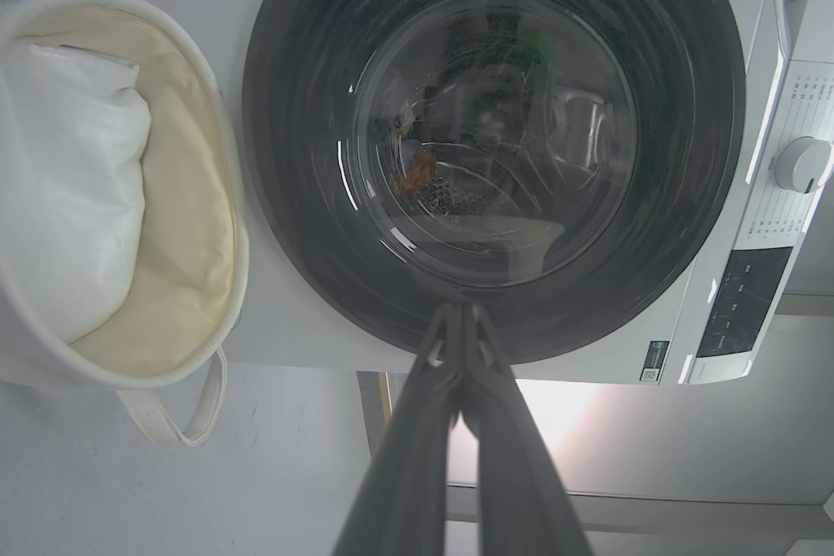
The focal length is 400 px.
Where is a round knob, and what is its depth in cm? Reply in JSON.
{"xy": [803, 164], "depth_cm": 35.6}
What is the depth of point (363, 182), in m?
0.458
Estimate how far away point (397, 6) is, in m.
0.371
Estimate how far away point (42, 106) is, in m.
0.331
